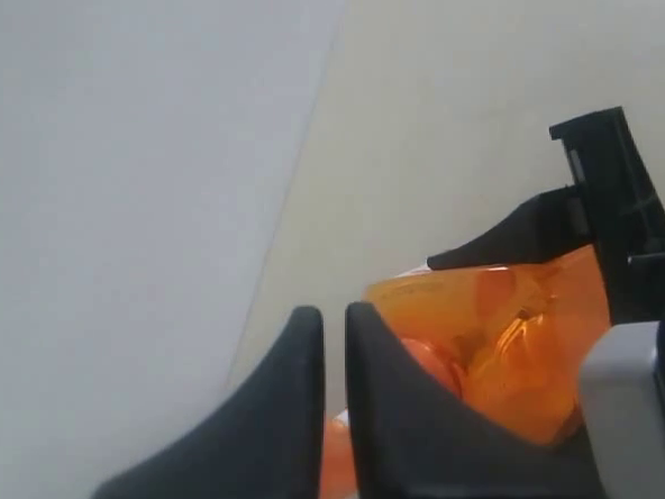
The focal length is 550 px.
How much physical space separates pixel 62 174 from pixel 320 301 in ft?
0.805

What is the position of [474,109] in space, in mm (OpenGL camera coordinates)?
(130, 128, -503)

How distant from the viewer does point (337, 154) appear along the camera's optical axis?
1.935ft

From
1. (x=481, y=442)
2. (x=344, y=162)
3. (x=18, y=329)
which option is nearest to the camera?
(x=481, y=442)

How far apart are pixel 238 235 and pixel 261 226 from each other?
0.111ft

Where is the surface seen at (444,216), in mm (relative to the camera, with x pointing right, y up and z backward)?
(96, 29, -474)

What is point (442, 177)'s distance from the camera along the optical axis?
49.3cm

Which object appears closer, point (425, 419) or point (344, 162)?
point (425, 419)

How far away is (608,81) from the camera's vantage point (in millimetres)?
433

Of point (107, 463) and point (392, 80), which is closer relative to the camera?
point (107, 463)

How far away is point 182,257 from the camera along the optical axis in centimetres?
47.8

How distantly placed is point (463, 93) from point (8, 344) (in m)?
0.424

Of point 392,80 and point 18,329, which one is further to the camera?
point 392,80

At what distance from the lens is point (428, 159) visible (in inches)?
20.13

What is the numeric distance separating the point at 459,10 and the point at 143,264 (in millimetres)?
407

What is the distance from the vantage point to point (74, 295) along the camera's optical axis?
0.399 metres

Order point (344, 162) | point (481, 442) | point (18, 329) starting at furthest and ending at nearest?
point (344, 162)
point (18, 329)
point (481, 442)

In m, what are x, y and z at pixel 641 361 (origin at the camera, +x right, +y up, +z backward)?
(0.064, -0.023, -0.118)

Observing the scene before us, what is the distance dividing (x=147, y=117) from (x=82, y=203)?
8.9cm

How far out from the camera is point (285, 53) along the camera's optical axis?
57.1cm

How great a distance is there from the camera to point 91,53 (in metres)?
0.395

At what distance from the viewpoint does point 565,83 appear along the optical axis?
456mm

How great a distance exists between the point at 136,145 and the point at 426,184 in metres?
0.250
